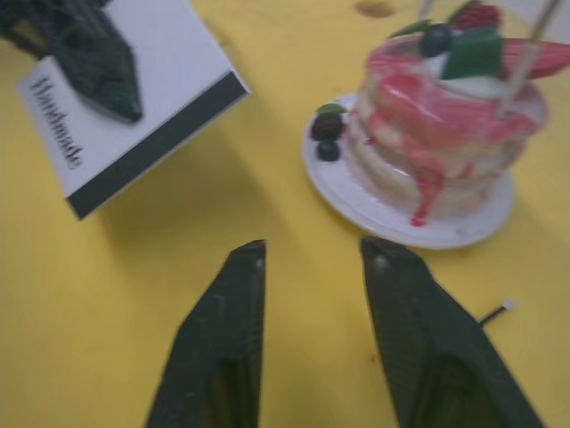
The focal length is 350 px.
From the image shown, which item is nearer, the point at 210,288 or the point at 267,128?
the point at 210,288

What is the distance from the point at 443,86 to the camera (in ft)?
0.462

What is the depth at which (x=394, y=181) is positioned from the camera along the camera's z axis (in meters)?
0.168

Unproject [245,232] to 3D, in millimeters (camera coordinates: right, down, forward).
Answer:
(-20, 9, 173)

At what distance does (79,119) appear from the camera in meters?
0.142

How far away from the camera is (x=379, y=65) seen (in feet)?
0.521

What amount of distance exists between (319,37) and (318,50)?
2.0 cm

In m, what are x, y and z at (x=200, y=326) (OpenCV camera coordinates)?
(-0.016, 0.021, 0.065)

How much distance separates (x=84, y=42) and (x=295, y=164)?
0.383 feet

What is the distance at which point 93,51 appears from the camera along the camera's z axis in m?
0.133

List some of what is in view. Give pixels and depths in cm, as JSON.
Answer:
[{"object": "dark striking strip", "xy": [159, 147], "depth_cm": 13.0}]

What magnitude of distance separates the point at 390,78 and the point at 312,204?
2.89 inches

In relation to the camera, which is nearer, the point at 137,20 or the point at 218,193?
the point at 137,20

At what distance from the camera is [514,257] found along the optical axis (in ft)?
0.596

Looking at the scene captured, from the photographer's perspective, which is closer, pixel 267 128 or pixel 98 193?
pixel 98 193

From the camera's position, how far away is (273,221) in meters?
0.180

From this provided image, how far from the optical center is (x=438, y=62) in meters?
0.144

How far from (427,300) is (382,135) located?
0.109 meters
